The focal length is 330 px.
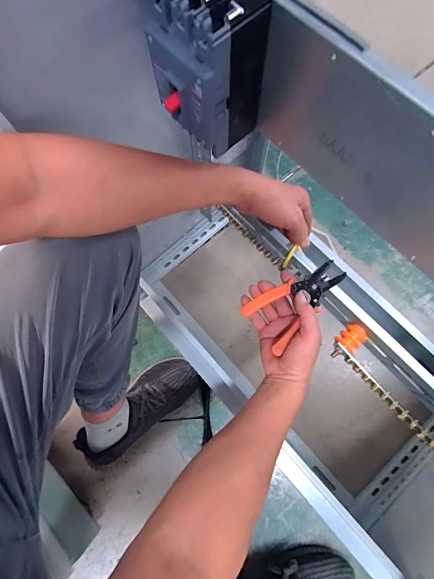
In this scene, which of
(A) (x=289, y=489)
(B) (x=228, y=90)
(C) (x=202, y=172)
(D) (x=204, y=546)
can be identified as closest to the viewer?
(B) (x=228, y=90)

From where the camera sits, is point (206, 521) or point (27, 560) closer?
point (206, 521)

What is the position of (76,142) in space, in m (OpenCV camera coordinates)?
(-0.122, -0.129, 0.283)

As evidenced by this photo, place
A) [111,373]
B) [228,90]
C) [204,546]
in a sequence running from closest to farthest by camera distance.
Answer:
[228,90] < [204,546] < [111,373]

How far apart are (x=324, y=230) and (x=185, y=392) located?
51.3cm

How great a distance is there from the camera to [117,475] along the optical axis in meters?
0.712

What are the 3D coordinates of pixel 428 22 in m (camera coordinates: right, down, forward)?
(0.624, -0.790, 0.986)

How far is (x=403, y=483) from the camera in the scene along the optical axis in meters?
0.692

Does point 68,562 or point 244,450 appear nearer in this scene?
point 244,450

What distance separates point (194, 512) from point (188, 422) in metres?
0.416

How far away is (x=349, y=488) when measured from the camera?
71.5 cm

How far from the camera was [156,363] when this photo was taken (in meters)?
0.759

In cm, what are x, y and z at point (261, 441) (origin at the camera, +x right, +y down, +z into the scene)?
(5.1, 17.5, 39.3)

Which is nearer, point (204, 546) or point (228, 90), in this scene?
point (228, 90)

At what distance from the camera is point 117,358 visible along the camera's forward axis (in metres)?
0.476

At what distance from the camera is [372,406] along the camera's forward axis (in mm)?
733

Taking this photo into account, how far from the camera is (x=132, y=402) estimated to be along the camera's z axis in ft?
2.129

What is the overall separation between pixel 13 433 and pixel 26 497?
108mm

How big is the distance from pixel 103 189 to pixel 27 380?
0.757 ft

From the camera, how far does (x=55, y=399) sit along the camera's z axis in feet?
1.300

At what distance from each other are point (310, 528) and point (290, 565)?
0.079 m

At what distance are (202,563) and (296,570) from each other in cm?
45.3

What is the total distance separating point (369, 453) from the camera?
72.5 centimetres
